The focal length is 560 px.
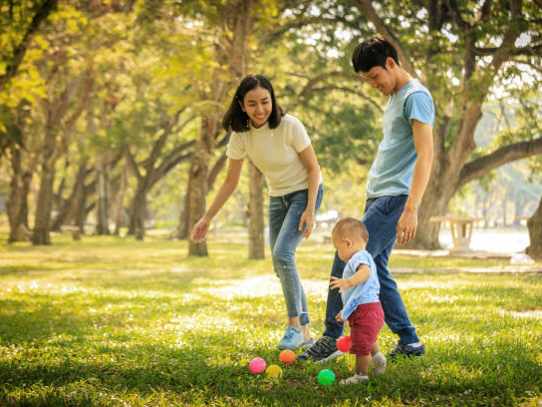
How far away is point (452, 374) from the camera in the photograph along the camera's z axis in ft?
12.3

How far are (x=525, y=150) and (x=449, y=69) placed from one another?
3.86 meters

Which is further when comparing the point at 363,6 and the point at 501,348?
the point at 363,6

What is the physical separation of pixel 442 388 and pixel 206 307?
449cm

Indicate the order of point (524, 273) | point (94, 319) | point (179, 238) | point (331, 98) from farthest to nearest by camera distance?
point (179, 238) → point (331, 98) → point (524, 273) → point (94, 319)

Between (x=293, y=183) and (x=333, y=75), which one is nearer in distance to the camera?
(x=293, y=183)

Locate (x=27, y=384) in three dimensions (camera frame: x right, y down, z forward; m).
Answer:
(-1.68, 1.25, 3.86)

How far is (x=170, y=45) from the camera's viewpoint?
1759cm

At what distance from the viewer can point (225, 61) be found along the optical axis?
18703 millimetres

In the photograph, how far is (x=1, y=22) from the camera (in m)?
14.5

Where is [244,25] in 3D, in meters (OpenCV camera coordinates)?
(-0.76, -5.14, 16.17)

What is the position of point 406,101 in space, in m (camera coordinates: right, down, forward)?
(0.97, -0.74, 4.04)

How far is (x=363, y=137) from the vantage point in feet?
79.8

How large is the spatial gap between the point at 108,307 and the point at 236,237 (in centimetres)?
3357

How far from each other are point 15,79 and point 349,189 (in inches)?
1947

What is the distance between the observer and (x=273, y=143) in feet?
15.9

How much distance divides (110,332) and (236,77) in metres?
11.1

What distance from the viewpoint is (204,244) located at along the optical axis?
1942 cm

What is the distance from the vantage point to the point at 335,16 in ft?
64.4

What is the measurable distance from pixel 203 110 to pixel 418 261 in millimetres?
7286

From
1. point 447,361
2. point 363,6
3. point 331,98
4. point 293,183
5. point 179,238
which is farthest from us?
point 179,238

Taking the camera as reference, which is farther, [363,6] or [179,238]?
[179,238]

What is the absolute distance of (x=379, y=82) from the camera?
4.14 m
